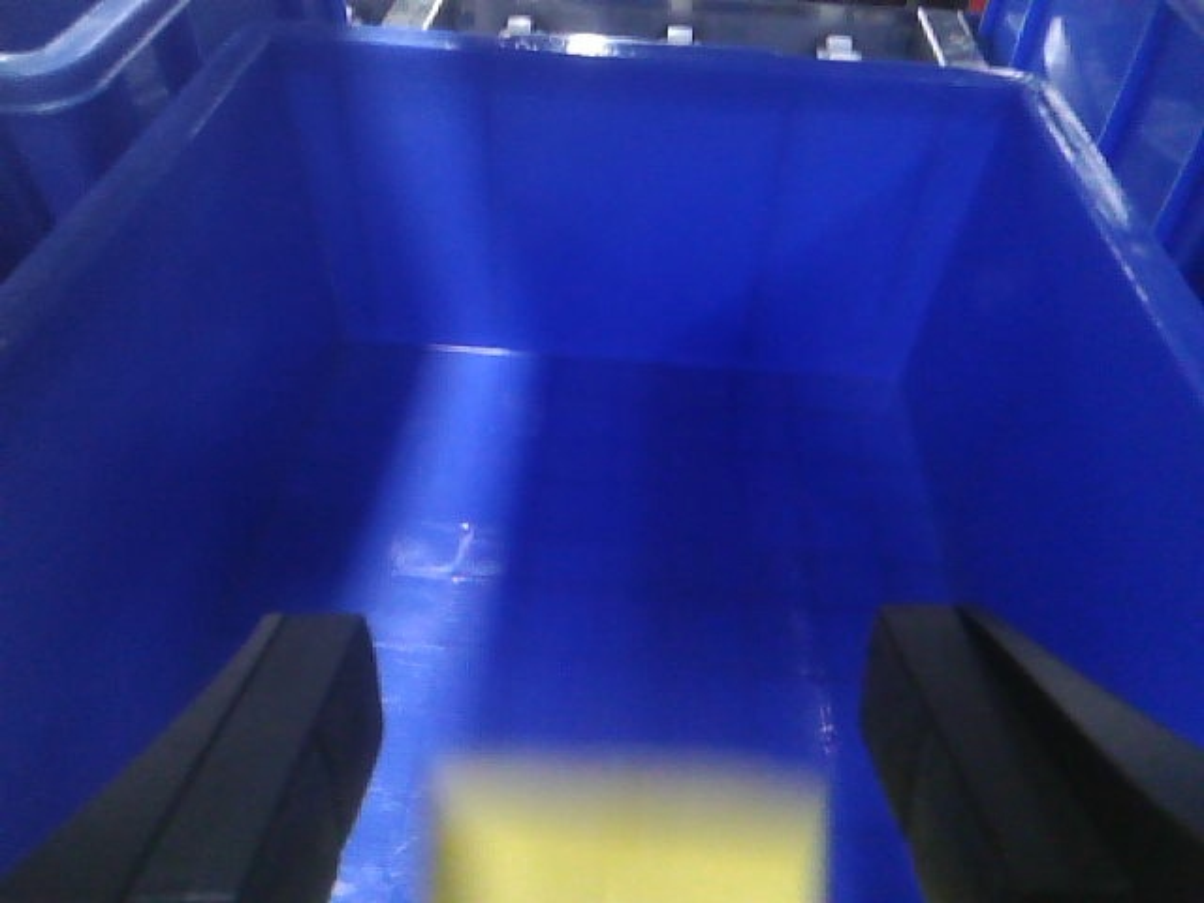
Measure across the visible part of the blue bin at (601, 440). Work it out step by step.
True size ≈ 29.5 cm
Opposite edges: (601, 750), (603, 41)
Size in pixels = sqrt((603 - 601)^2 + (750 - 41)^2) = 709 px
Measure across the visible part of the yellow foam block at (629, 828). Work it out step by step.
True size ≈ 13.3 cm
Opposite edges: (437, 828), (824, 828)
Size in pixels = 824 - 437 = 387 px
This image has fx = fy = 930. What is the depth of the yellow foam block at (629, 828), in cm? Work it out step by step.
Distance from the camera = focal length * true size / size in pixels = 930 * 13.3 / 387 = 32.0 cm
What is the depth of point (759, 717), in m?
0.355
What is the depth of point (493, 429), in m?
0.462
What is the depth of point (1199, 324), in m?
0.280
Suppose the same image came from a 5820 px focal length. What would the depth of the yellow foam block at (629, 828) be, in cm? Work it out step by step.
Distance from the camera = focal length * true size / size in pixels = 5820 * 13.3 / 387 = 200.0 cm
